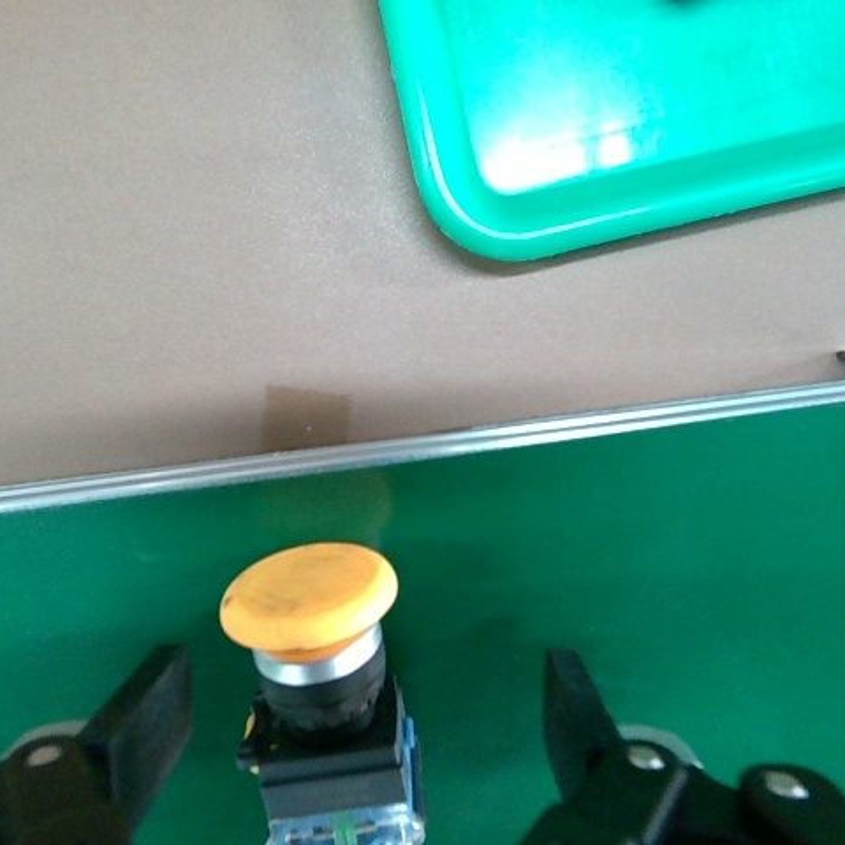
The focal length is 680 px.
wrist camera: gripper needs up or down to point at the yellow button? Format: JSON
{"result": "up"}
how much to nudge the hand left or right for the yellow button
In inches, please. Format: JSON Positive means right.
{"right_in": -0.5}
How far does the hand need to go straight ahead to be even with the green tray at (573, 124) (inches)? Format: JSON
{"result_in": 2.9}
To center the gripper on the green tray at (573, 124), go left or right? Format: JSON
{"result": "right"}
